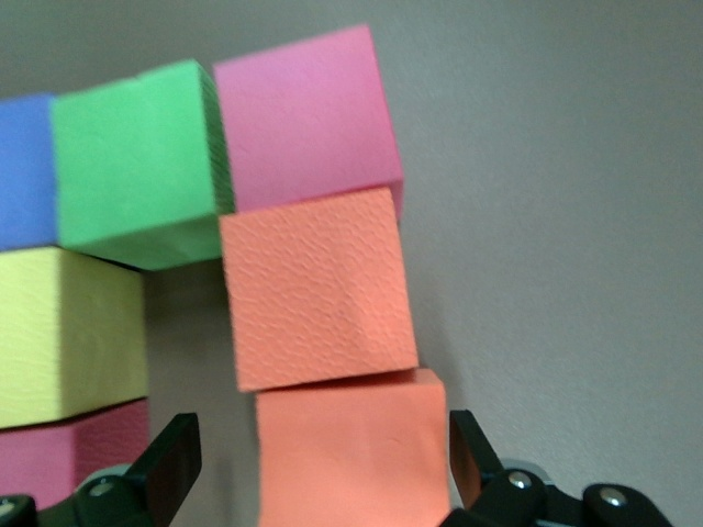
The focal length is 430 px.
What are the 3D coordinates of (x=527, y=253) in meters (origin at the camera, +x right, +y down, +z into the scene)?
(0.079, -0.006, 0.193)

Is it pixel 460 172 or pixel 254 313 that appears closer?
pixel 254 313

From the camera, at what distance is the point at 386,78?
0.689ft

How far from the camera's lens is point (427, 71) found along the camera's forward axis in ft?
0.684

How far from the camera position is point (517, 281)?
19.2cm

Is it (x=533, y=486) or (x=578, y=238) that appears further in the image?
(x=578, y=238)

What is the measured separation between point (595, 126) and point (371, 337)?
0.499ft

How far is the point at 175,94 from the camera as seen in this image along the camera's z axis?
0.497 ft

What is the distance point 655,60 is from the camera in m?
0.197

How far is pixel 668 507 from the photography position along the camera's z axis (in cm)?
17.4

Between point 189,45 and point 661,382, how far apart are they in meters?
0.279

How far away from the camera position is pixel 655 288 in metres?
0.185

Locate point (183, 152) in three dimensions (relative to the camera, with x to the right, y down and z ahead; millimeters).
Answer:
(-60, -40, 149)

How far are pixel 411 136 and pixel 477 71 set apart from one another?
46 millimetres

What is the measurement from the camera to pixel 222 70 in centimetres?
15.4

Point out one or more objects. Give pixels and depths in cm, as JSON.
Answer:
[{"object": "end orange cube", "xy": [352, 450], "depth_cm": 12.7}]

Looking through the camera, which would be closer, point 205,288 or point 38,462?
point 38,462

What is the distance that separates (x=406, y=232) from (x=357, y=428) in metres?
0.099
